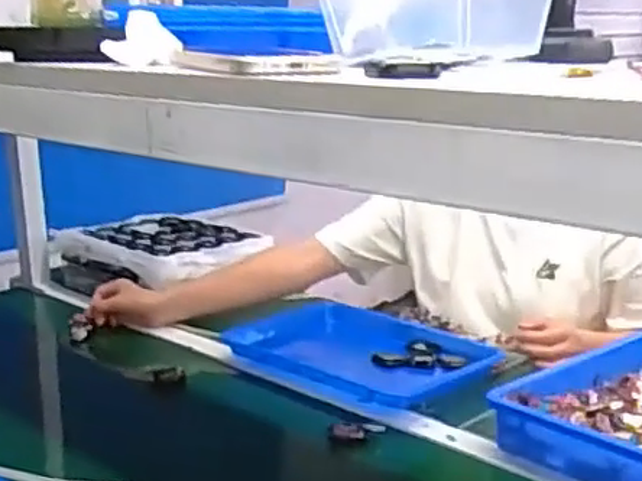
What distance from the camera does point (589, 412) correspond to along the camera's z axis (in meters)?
0.946

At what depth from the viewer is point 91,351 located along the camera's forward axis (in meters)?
1.268

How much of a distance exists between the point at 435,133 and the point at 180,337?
838 mm

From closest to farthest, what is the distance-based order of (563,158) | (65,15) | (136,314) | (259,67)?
(563,158) → (259,67) → (65,15) → (136,314)

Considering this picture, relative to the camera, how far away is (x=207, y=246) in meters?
1.381

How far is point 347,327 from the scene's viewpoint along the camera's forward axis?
1.259 meters

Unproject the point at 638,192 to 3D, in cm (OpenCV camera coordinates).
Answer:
(13.6, -2.0, 38.2)

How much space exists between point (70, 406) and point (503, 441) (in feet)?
3.206

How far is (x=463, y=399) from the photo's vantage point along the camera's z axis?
103.1cm

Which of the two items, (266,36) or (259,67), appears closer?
(259,67)

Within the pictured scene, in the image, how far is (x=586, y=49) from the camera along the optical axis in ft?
2.356

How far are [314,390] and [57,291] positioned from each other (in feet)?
1.949

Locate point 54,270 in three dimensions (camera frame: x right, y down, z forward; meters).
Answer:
(-0.449, 0.052, 1.446)

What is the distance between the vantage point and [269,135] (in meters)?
0.520

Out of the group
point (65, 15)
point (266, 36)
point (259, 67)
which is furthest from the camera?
point (65, 15)

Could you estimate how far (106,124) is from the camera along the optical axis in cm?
58.3

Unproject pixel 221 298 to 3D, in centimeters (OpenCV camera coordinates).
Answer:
(-14.7, 8.7, 127.4)

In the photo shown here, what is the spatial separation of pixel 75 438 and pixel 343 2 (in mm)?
1279

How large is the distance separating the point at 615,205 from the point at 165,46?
36.1 cm

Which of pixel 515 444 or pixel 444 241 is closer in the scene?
pixel 515 444

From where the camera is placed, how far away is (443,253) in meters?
1.321

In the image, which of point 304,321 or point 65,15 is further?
point 304,321

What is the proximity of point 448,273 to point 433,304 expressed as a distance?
0.052 metres
